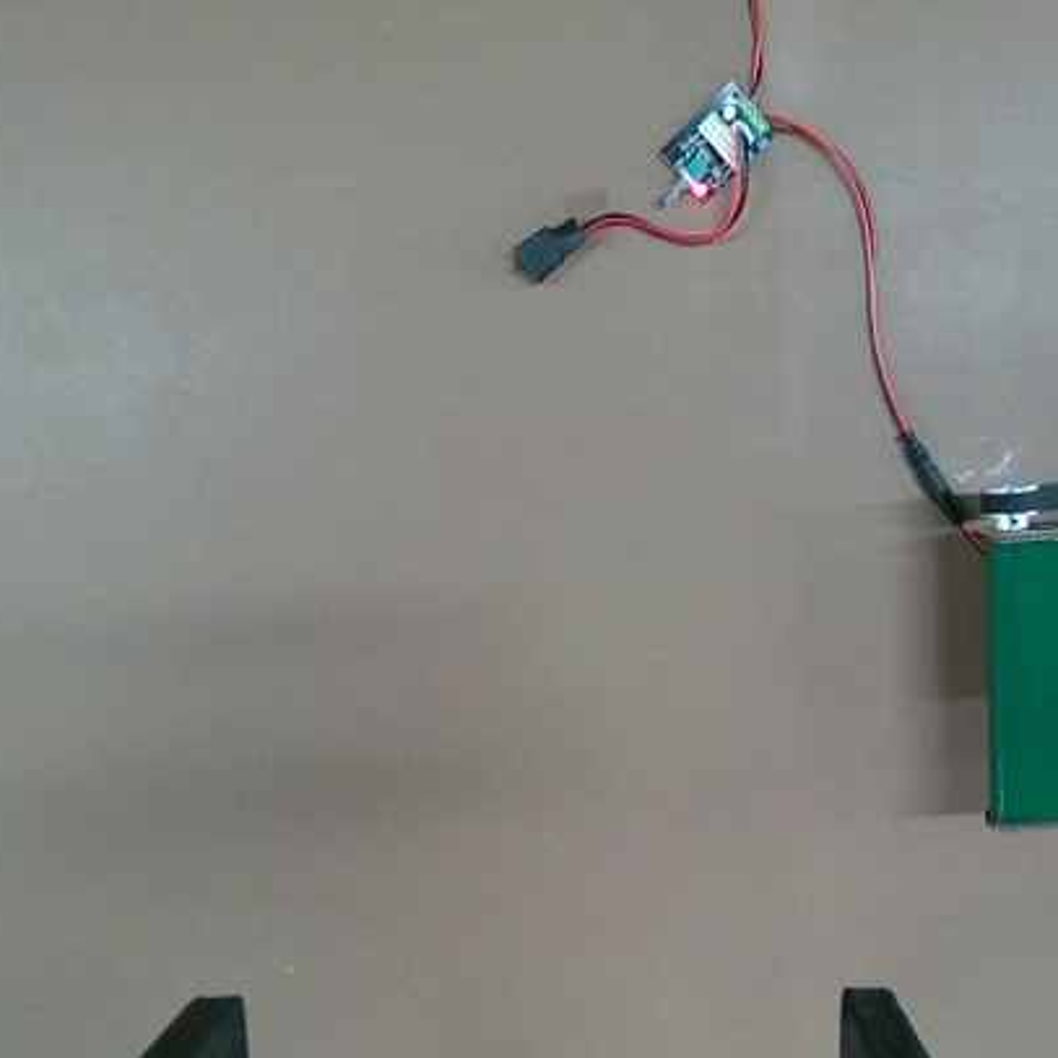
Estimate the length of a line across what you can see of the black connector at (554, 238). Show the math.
Physical size ≈ 3.8 cm
Edges: (523, 270), (575, 218)
Size in pixels = √((575 - 523)² + (270 - 218)²) = 74 px
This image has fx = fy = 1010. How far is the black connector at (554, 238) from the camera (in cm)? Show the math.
Distance = focal length × physical size / size in pixels = 1010 × 3.8 / 74 = 51.9 cm
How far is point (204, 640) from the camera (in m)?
0.589
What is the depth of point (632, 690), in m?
0.590
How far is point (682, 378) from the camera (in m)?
0.550
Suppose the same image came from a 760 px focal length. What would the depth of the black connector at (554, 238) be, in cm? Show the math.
Distance = focal length × physical size / size in pixels = 760 × 3.8 / 74 = 39.0 cm
